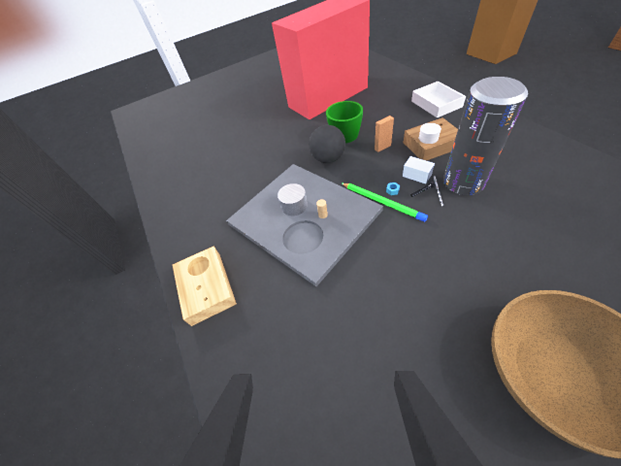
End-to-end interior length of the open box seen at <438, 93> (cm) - 6.5 cm
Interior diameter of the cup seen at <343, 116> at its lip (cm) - 5.3 cm
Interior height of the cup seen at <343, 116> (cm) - 4.3 cm
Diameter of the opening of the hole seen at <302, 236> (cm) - 5.3 cm
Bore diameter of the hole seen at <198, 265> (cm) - 2.7 cm
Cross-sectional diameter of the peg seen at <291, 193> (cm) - 3.7 cm
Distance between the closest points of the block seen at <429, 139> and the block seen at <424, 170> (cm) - 2.1 cm
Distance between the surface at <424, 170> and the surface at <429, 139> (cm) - 5.8 cm
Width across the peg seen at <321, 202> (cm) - 1.2 cm
